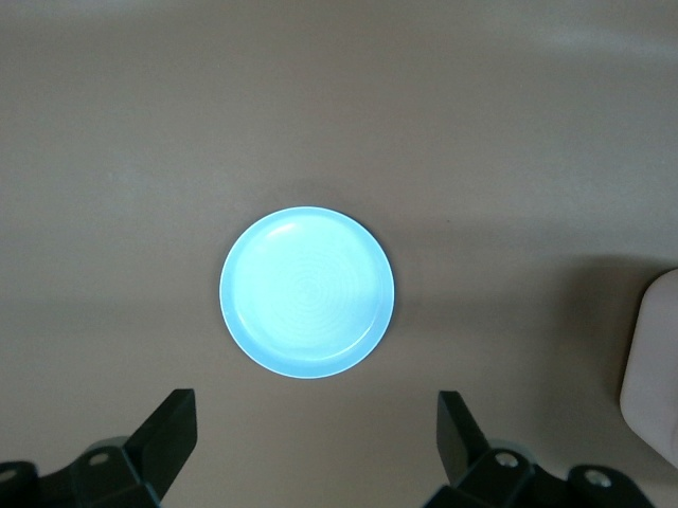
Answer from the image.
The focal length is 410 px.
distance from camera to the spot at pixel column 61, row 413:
46.5 centimeters.
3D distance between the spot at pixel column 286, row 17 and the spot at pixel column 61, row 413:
50.4 centimeters.
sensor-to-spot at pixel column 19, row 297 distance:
45.2 centimeters.
